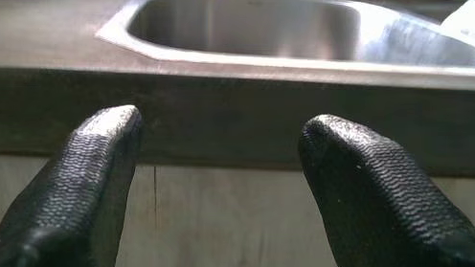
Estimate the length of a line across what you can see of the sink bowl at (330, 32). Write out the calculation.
True size ≈ 46.5 cm
Endpoints: (109, 21), (474, 40)
Size in pixels = √((474 - 109)² + (40 - 21)²) = 365 px
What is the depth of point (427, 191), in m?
0.064
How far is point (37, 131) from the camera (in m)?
0.322
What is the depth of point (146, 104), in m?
0.310
